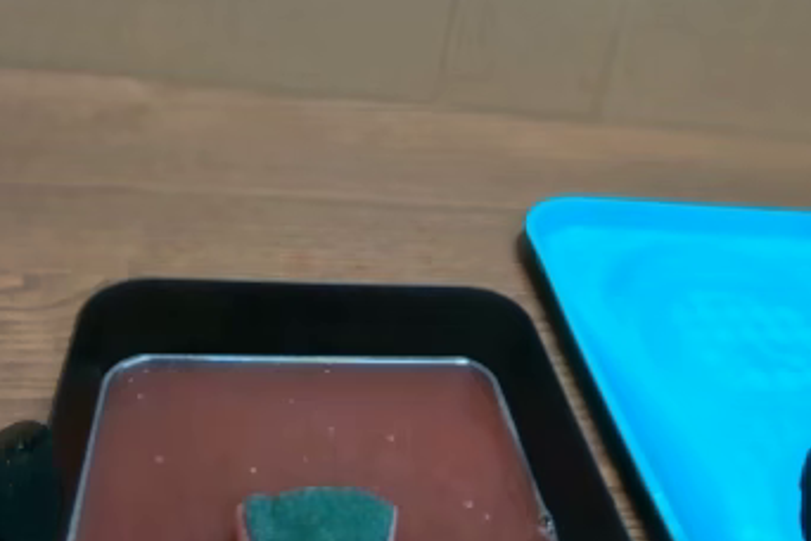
> What vertical jog, in the end effector's frame, puts the fingertips in line with the sponge? Use metres. A rough figure will do.
Down 0.13m.
> For alignment with the sponge, would you move the gripper left or right?
Left.
> Is the separation between the blue plate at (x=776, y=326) and the tool tip below 0.19m? (yes/no)
No.
